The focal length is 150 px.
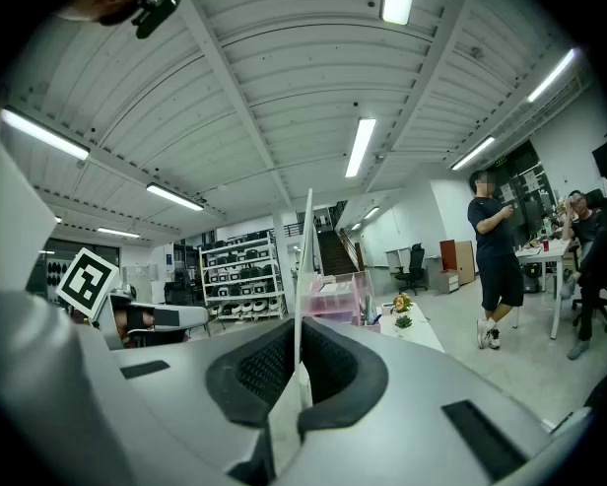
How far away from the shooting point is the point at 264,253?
11.228 feet

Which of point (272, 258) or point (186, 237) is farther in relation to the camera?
point (186, 237)

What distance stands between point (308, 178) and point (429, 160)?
9.488 feet

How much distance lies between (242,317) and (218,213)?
8.923ft

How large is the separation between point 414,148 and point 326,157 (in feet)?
5.924

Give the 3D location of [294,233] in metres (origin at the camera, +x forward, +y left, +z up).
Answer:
(9.245, 0.587, 0.618)

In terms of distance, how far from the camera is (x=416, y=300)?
7.837 ft

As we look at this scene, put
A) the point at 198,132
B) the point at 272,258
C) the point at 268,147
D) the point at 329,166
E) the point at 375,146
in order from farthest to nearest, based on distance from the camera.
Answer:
the point at 272,258, the point at 329,166, the point at 375,146, the point at 268,147, the point at 198,132

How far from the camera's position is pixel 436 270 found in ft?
8.430

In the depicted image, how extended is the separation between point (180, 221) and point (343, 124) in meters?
4.602

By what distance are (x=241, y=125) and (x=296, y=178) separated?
1.605 metres

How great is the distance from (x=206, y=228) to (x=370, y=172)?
15.339ft

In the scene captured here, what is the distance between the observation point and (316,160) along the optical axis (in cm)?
244.5

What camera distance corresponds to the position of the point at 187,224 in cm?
385.7

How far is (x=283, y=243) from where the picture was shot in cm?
371.5

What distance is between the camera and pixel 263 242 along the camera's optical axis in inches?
135.80

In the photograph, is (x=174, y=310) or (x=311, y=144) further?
(x=311, y=144)

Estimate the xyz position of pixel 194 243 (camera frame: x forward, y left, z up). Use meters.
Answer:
(6.688, 5.622, 0.005)

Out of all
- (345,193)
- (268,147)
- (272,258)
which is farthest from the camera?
(345,193)

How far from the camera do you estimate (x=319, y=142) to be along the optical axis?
2.034 meters

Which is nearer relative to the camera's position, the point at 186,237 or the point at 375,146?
the point at 375,146

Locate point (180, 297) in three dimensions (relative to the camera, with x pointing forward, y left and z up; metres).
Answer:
(2.998, 3.092, -1.367)

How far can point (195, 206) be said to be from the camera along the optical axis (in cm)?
250.5
